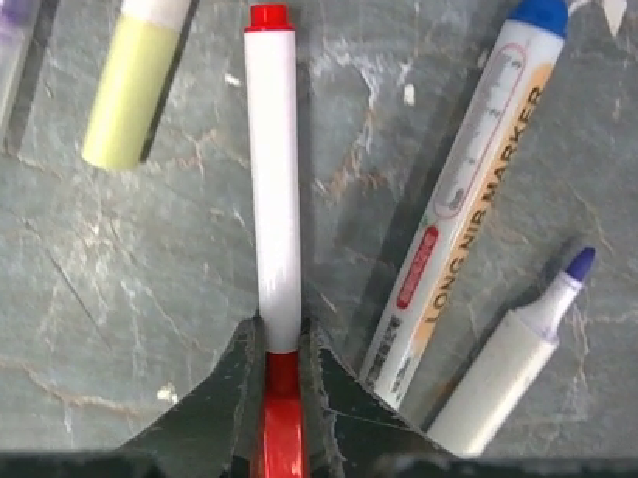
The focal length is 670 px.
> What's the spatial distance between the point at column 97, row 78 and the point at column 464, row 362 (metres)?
0.10 metres
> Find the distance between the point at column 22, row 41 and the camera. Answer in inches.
6 inches
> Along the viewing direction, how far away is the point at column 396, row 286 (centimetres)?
15 centimetres
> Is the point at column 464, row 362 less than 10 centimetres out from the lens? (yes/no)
no
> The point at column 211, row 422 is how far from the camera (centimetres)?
9 centimetres
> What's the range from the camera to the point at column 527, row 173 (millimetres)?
143 millimetres
